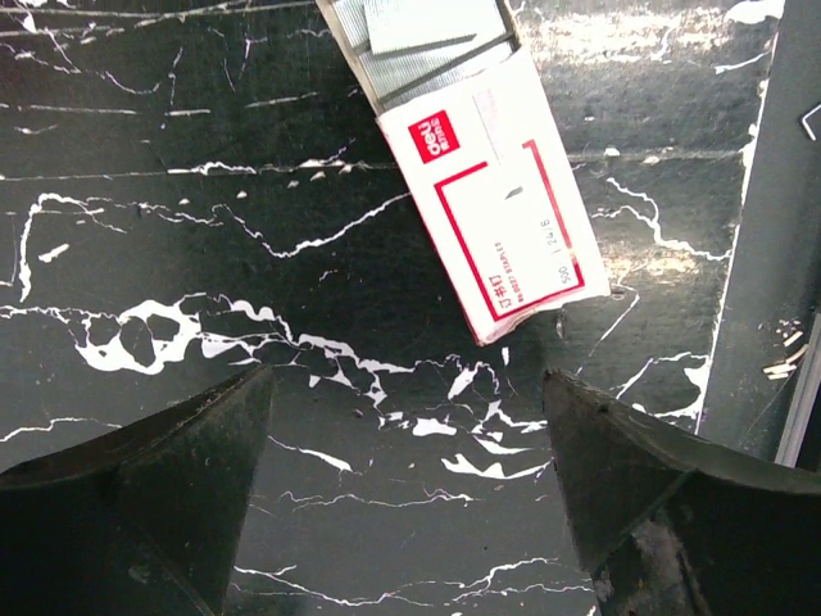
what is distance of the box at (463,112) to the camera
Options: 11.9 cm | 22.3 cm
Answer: 11.9 cm
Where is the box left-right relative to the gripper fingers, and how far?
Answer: 1.4 cm to the right
